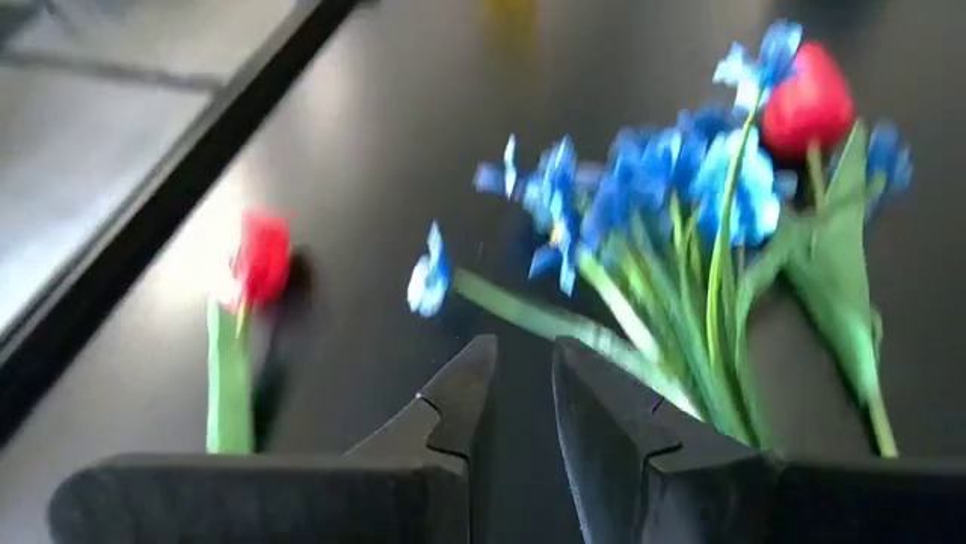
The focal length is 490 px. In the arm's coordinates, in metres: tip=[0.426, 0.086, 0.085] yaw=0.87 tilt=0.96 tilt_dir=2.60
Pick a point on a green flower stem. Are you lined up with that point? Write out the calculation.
Green flower stem: pixel (230, 438)
Where the gripper would land if lowered straight down: (568, 458)
Gap right in the image ≈ -0.137 m
Gap up in the image ≈ 0.012 m
Image right, in the arm's axes = (cos(yaw), sin(yaw)) = (cos(0.87), sin(0.87)) = (0.645, 0.764)
Image up, in the arm's axes = (-sin(yaw), cos(yaw)) = (-0.764, 0.645)
Move = gap right · image right + gap up · image up = -0.137 · (0.645, 0.764) + 0.012 · (-0.764, 0.645) = (-0.098, -0.097) m
New position = tip + move = (0.426, 0.086) + (-0.098, -0.097) = (0.328, -0.011) m
Distance to move = √((-0.098)² + (-0.097)²) = 0.138 m
Lined up (within 0.02 m)? 0.138 ≥ 0.02, so no
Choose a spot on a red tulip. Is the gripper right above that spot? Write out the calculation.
Red tulip: pixel (809, 108)
Where the gripper would land if lowered straight down: (568, 458)
Gap right in the image ≈ 0.117 m
Gap up in the image ≈ 0.130 m
Image right, in the arm's axes = (cos(yaw), sin(yaw)) = (cos(0.87), sin(0.87)) = (0.645, 0.764)
Image up, in the arm's axes = (-sin(yaw), cos(yaw)) = (-0.764, 0.645)
Move = gap right · image right + gap up · image up = 0.117 · (0.645, 0.764) + 0.130 · (-0.764, 0.645) = (-0.024, 0.173) m
New position = tip + move = (0.426, 0.086) + (-0.024, 0.173) = (0.402, 0.259) m
Distance to move = √((-0.024)² + 0.173²) = 0.175 m
Lined up (within 0.02 m)? 0.175 ≥ 0.02, so no
